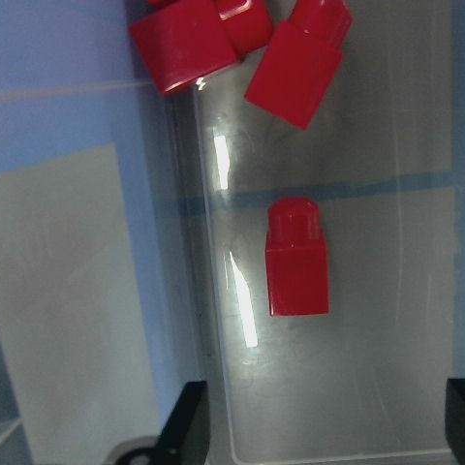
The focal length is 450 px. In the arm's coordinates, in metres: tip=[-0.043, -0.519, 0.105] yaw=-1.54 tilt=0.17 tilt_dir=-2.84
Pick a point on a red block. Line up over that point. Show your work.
Red block: at (297, 268)
Where the gripper would land: (309, 310)
Gap right in the image ≈ -0.005 m
Gap up in the image ≈ 0.022 m
Image right, in the arm's axes = (cos(yaw), sin(yaw)) = (cos(-1.54), sin(-1.54)) = (0.031, -1.000)
Image up, in the arm's axes = (-sin(yaw), cos(yaw)) = (1.000, 0.031)
Move = gap right × image right + gap up × image up = -0.005 × (0.031, -1.000) + 0.022 × (1.000, 0.031) = (0.022, 0.006) m
New position = tip + move = (-0.043, -0.519) + (0.022, 0.006) = (-0.021, -0.513) m
Length of the move = √(0.022² + 0.006²) = 0.023 m
Lined up already (within 0.02 m)? 0.023 ≥ 0.02, so no
